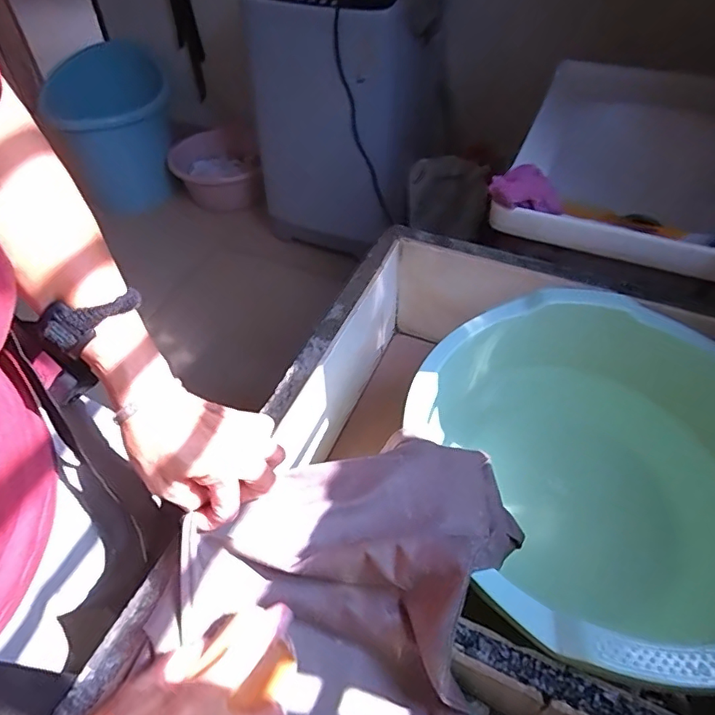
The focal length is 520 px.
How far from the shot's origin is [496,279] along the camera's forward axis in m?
0.72

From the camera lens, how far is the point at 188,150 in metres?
2.00

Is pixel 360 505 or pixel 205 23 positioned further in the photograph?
pixel 205 23

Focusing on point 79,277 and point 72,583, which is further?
point 72,583

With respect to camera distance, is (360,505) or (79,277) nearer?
(79,277)

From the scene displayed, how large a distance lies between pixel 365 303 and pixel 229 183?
4.960ft

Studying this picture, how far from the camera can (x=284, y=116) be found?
59.24 inches

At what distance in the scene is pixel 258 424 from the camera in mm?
456

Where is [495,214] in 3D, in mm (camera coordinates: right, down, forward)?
(201, -207, 761)

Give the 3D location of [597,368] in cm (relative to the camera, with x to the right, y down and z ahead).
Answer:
(32.0, 1.5, 70.8)

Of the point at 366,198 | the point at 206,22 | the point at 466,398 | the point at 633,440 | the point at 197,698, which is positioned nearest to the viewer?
the point at 197,698

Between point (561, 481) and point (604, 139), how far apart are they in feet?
2.51

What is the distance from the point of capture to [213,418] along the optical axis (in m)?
0.41

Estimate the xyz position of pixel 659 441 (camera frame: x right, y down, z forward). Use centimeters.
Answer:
(39.3, 10.9, 69.4)

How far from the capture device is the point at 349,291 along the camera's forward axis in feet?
2.22

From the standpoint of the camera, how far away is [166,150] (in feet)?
6.61

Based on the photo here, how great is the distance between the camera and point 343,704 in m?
0.42

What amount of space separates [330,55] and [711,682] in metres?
1.38

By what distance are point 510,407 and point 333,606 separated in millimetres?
454

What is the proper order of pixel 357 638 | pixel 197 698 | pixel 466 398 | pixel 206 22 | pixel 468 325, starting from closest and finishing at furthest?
1. pixel 197 698
2. pixel 357 638
3. pixel 468 325
4. pixel 466 398
5. pixel 206 22

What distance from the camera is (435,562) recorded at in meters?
0.40

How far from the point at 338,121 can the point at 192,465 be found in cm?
126.6

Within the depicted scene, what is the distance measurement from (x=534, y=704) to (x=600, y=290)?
0.47m
